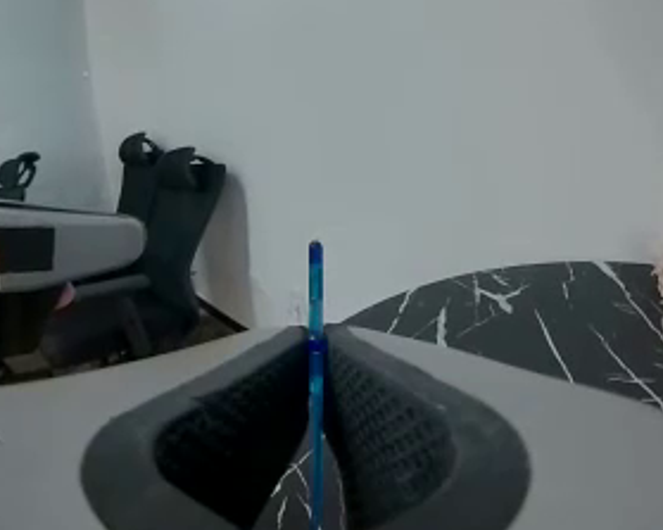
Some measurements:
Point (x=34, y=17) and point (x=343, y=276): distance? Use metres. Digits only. 2.357
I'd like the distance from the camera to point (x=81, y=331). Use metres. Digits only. 1.151
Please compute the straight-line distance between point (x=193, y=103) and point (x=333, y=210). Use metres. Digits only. 0.910
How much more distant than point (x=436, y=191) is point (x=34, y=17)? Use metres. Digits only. 0.606
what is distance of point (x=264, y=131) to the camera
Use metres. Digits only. 1.171
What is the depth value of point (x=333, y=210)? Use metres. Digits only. 1.090
